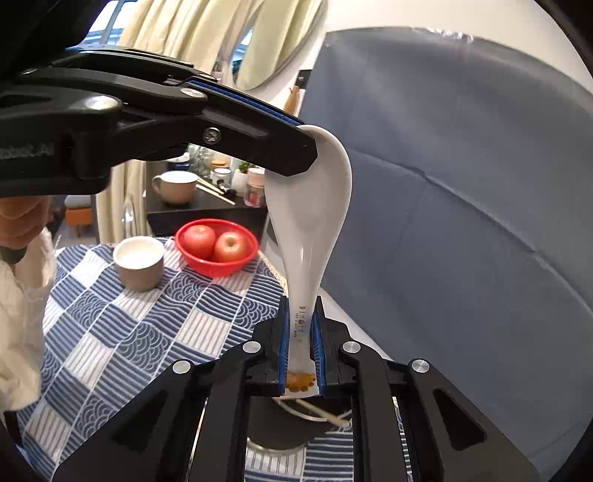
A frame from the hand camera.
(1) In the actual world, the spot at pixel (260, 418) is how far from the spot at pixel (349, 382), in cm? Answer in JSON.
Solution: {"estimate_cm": 15.0}
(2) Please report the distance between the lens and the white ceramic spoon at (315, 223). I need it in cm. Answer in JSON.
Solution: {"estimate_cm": 9.4}
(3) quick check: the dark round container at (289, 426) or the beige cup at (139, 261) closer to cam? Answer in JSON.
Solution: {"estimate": "dark round container"}
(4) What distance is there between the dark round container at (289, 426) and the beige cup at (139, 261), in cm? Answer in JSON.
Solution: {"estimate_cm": 34.1}
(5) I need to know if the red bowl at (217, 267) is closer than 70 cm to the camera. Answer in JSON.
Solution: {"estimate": true}
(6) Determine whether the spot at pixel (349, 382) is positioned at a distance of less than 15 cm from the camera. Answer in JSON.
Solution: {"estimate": true}
